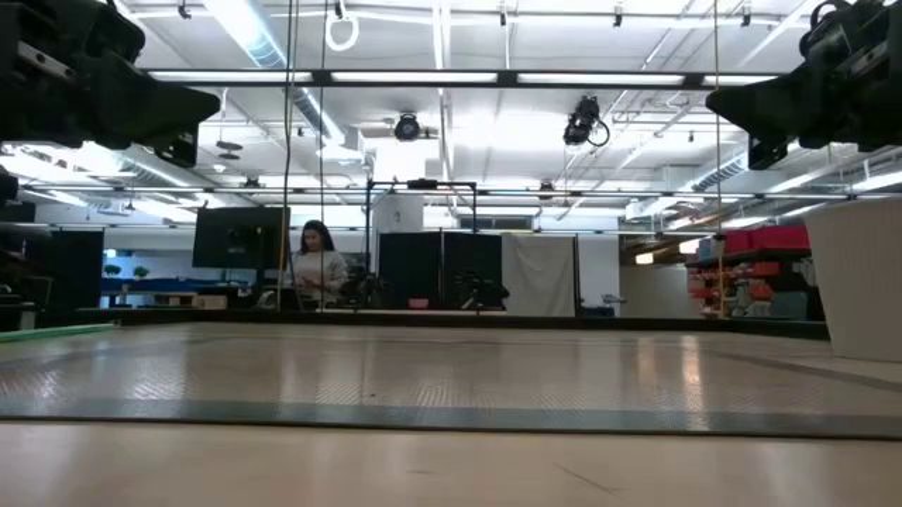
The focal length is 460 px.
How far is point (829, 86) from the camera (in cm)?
36.0
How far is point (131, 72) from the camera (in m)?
0.35
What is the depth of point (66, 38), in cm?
35.7
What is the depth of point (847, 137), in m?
0.39
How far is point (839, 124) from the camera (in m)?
0.37
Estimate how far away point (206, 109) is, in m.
0.37
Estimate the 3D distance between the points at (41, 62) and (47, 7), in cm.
13.8
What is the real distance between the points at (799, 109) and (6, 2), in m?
0.65
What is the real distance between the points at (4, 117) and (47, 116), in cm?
8.5
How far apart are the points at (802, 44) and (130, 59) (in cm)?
60.6
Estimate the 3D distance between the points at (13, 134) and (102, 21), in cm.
11.7
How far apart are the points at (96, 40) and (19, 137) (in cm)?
10.4
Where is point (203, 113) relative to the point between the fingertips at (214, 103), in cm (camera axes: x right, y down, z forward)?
-0.8, 0.9, -0.2
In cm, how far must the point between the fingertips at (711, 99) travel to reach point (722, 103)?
1.2
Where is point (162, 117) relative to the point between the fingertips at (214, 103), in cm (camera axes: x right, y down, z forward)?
-3.4, 1.6, -1.4
